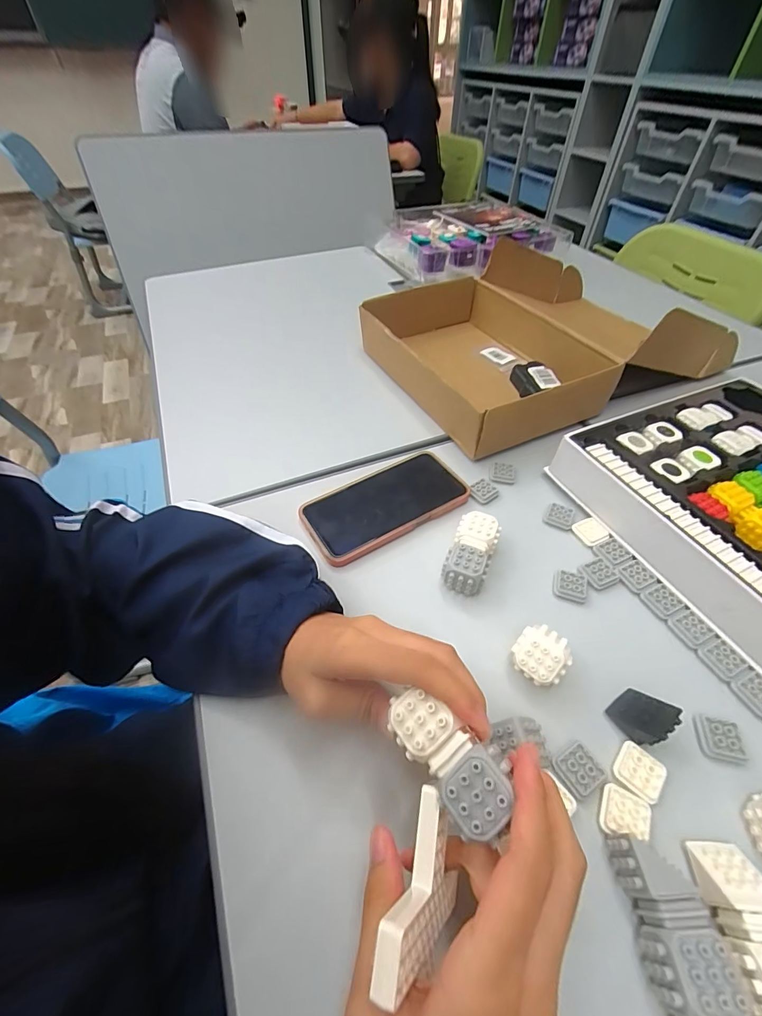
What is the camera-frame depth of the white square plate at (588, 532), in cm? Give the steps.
Edges: (582, 519), (599, 544)
Real size parallel to the image plane ≈ 3.0 cm
Size in pixels = sqrt((599 - 582)^2 + (544 - 519)^2) = 30 px
Focal length ≈ 400 px
Distance = focal length * real size / size in pixels = 400 * 3.0 / 30 = 40.0 cm
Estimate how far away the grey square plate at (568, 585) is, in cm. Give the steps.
Edges: (552, 587), (588, 587)
Real size parallel to the image plane ≈ 3.2 cm
Size in pixels = 588 - 552 = 36 px
Distance = focal length * real size / size in pixels = 400 * 3.2 / 36 = 35.6 cm
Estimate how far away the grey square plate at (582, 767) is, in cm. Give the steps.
Edges: (561, 749), (595, 792)
Real size parallel to the image plane ≈ 3.6 cm
Size in pixels = sqrt((595 - 561)^2 + (792 - 749)^2) = 55 px
Distance = focal length * real size / size in pixels = 400 * 3.6 / 55 = 26.2 cm
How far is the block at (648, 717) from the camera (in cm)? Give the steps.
Edges: (608, 705), (673, 732)
Real size parallel to the image plane ≈ 4.9 cm
Size in pixels = sqrt((673 - 608)^2 + (732 - 705)^2) = 70 px
Distance = focal length * real size / size in pixels = 400 * 4.9 / 70 = 28.0 cm
